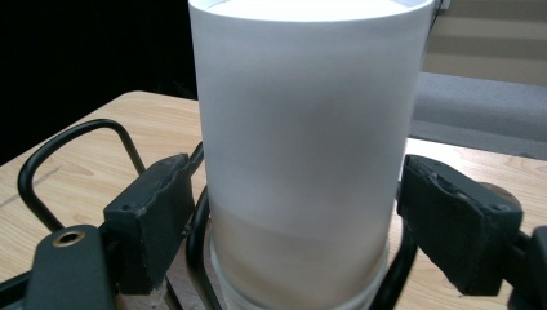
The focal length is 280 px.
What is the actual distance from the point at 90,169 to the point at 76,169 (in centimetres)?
1.8

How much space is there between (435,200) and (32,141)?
126.7cm

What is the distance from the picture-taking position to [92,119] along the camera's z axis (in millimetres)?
437

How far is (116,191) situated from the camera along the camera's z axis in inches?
12.21

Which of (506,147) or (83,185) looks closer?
(83,185)

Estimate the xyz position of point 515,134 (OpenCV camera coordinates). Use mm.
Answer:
(1210, -103, 1381)

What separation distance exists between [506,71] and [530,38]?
136 millimetres

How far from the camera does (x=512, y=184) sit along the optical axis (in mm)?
291

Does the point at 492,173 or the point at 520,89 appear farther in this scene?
the point at 520,89

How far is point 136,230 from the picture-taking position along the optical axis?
63 mm

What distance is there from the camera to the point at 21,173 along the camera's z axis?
0.474 ft

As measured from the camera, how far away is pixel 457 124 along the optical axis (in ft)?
4.822

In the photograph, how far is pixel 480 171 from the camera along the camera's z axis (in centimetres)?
30.9

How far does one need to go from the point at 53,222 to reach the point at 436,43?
4.627 ft

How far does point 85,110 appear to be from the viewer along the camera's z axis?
3.718ft

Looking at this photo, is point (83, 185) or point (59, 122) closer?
point (83, 185)

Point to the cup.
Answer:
(303, 160)

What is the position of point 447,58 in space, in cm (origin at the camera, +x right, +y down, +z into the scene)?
(75.8, -42.0, 120.4)
